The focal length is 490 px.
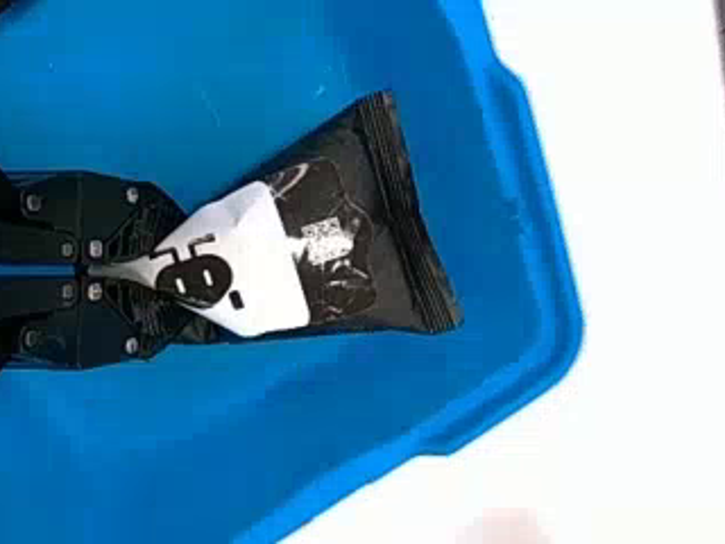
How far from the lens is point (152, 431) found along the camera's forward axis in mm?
225

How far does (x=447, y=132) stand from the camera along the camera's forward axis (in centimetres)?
18.9

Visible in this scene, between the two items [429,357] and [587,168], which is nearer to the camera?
[429,357]

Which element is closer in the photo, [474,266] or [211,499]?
[211,499]

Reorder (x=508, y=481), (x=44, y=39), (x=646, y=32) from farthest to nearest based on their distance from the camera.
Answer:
(x=508, y=481) → (x=646, y=32) → (x=44, y=39)

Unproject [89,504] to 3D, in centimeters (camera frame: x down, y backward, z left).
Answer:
(9.9, -20.4, 11.6)

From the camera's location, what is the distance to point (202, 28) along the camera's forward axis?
194mm

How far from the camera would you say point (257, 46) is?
20.2 cm

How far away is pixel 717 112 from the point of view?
299mm

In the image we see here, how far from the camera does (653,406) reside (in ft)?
1.117

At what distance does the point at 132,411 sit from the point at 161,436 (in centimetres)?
1.9

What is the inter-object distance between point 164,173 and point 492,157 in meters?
0.132

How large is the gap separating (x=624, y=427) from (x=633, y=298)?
0.304 ft

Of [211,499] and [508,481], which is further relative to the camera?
[508,481]

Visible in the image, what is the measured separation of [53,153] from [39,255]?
83 millimetres

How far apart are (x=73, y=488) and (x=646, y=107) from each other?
0.348 metres

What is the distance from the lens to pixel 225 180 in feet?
0.689

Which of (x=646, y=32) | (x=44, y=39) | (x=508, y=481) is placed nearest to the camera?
(x=44, y=39)

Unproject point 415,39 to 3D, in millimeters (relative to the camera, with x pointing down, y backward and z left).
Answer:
(-83, -176, -19)

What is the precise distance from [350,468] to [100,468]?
11.8cm

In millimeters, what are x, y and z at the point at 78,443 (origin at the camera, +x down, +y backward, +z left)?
(76, -213, 127)

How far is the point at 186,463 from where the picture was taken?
0.218 m

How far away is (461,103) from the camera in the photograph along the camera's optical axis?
17.5cm
